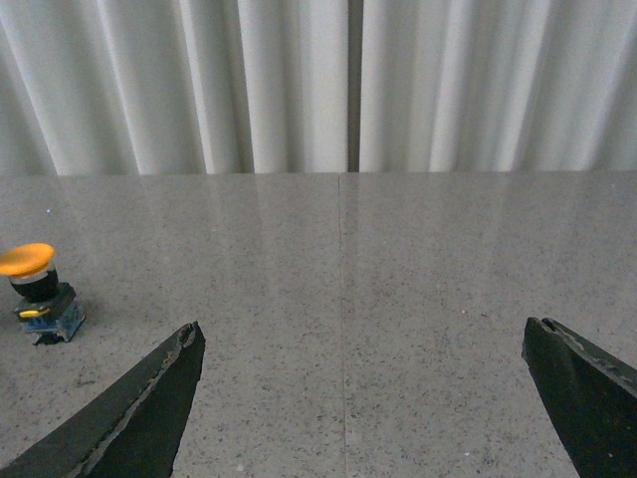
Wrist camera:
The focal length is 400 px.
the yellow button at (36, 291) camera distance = 29.6 centimeters.
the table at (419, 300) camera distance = 35.8 centimeters.
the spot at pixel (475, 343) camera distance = 31.1 centimeters.
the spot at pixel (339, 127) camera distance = 62.7 centimeters.
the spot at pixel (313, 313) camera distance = 34.6 centimeters.
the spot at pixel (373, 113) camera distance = 61.1 centimeters.
